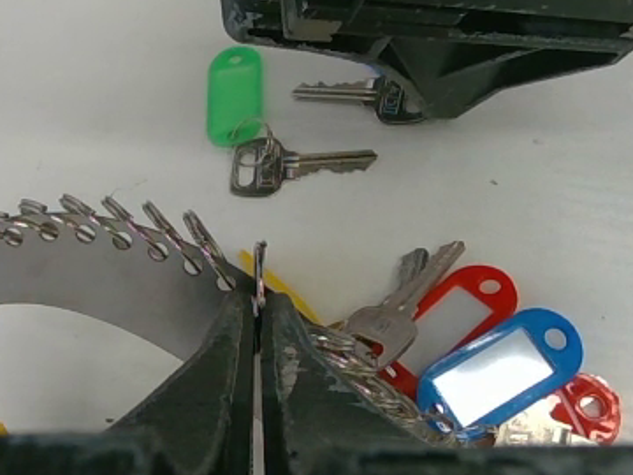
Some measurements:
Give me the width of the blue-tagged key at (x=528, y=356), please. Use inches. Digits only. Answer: 0.8
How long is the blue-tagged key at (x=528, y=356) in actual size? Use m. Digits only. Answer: 0.044
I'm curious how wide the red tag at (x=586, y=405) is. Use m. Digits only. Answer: 0.017
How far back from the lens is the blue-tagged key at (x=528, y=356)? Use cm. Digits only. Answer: 18.1
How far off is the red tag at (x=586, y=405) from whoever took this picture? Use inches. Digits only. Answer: 7.1
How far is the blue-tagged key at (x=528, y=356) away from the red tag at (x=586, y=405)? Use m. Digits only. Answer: 0.020
